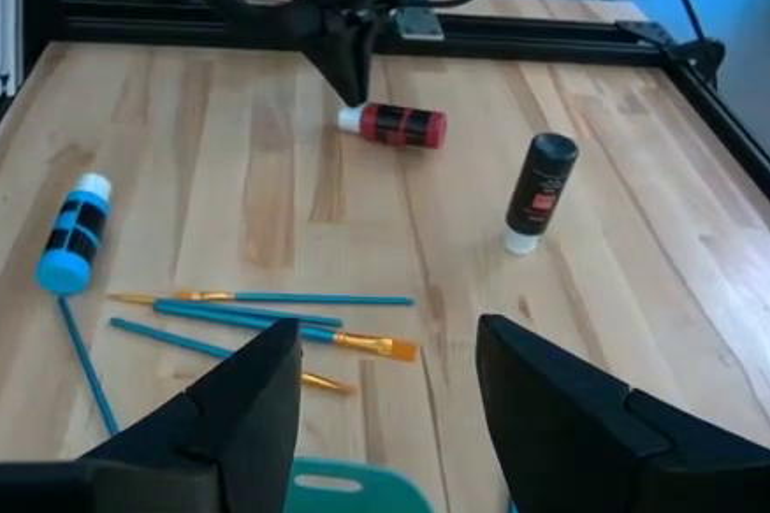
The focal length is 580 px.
[request] What's the straight-line gap from fingertip to the white cap at pixel (94, 183), in mm? Roughly is fine. Leave out the unit.
[reply] 395
